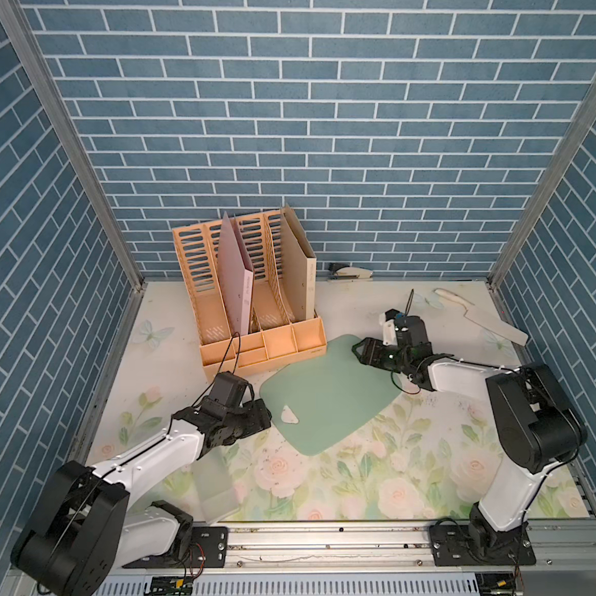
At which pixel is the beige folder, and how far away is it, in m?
(299, 282), 0.946 m
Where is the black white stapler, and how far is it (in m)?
(356, 274), 1.248 m
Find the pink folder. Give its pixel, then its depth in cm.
(234, 265), 89.3 cm
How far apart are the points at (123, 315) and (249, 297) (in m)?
0.549
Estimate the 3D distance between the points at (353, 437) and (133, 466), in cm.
54.9
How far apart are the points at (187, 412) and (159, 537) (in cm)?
20.3
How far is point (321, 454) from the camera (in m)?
0.876
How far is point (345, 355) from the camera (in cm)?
105.2
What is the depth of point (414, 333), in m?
0.780
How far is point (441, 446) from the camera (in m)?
0.890
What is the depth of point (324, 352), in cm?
102.8
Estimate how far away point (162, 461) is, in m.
0.518
